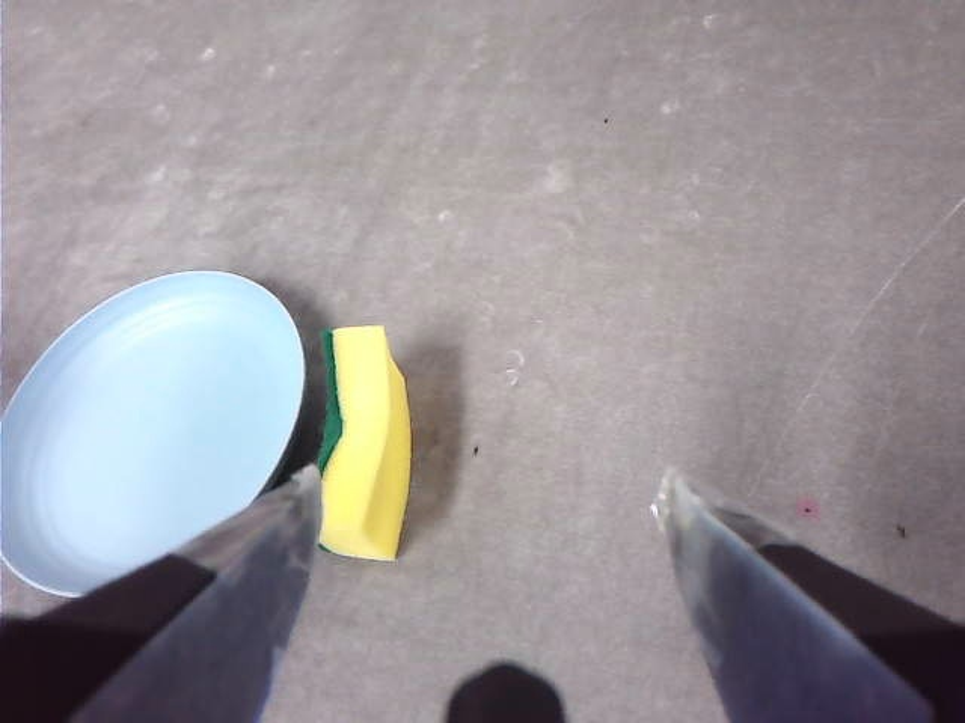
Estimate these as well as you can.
Shifting the gripper to the camera's left: is that moving closer to the sponge? Yes.
If the plate at (x=148, y=425) were slid straight up to the top edge of the photo, would it still be in the right half? No.
